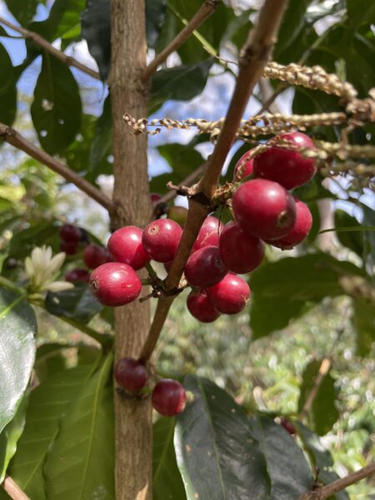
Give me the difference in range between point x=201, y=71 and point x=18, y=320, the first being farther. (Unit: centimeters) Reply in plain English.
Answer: Close to 6.1 cm.
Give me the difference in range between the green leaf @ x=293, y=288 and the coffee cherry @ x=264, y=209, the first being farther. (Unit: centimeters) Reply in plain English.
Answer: Close to 18.6 cm.
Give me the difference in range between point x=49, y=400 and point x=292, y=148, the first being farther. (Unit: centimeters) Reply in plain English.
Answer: Close to 9.5 cm.
